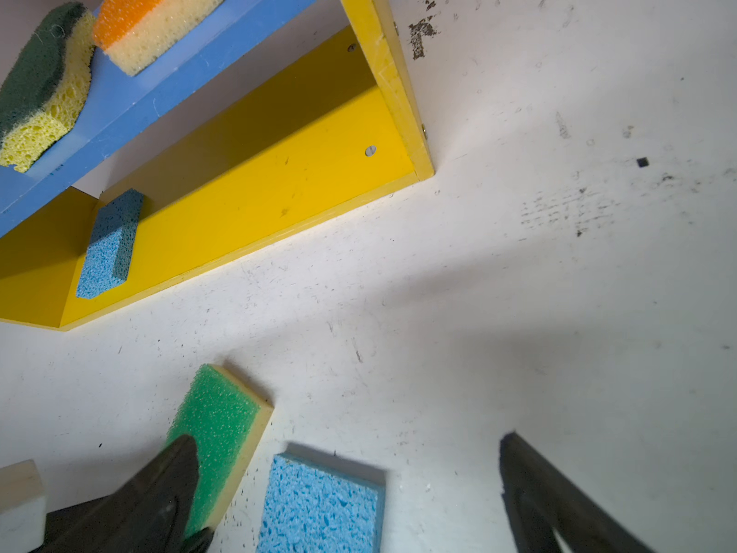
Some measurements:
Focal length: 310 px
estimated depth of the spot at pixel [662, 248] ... 16.7 centimeters
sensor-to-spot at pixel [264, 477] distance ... 21.7 centimeters
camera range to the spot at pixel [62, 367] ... 37.6 centimeters
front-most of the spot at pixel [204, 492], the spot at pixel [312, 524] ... the spot at pixel [312, 524]
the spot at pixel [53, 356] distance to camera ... 39.4 centimeters
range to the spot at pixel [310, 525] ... 18.1 centimeters
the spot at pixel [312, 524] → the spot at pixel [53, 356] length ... 44.6 centimeters
